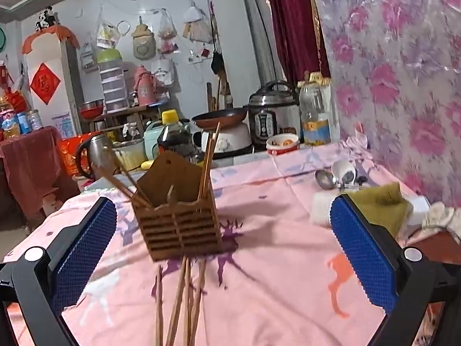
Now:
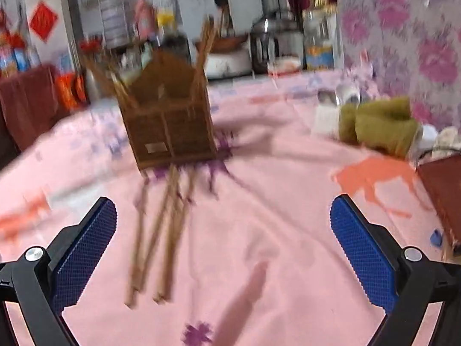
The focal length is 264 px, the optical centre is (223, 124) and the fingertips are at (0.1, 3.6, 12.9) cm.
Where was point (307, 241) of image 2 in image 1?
[306, 327]
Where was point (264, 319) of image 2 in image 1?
out of view
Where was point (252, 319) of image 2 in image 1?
out of view
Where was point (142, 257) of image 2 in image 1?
[165, 341]
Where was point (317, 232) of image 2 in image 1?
[315, 317]
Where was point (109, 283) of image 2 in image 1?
out of view
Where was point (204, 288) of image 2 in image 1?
out of view
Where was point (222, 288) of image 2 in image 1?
out of view
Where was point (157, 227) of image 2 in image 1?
[175, 315]
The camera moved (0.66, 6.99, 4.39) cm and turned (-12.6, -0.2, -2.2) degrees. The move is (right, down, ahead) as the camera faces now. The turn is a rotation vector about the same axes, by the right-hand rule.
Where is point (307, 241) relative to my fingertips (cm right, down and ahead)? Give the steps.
Match in image 1: (306, 327)
Lens distortion: too large to triangulate
Depth ≈ 24.7 cm
Right of the camera ≈ 8.8 cm
Down from the camera ≈ 12.4 cm
From the fingertips = (right, down, depth) - fingertips = (8.8, 12.4, 24.7) - (0.1, 3.6, 12.9) = (8.7, 8.8, 11.8) cm
Between the fingers? no
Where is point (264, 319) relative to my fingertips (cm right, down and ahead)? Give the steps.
Match in image 1: out of view, so can't triangulate
Depth ≈ 17.3 cm
Right of the camera ≈ 3.4 cm
Down from the camera ≈ 16.3 cm
From the fingertips = (right, down, depth) - fingertips = (3.4, 16.3, 17.3) - (0.1, 3.6, 12.9) = (3.3, 12.7, 4.4) cm
Between the fingers? no
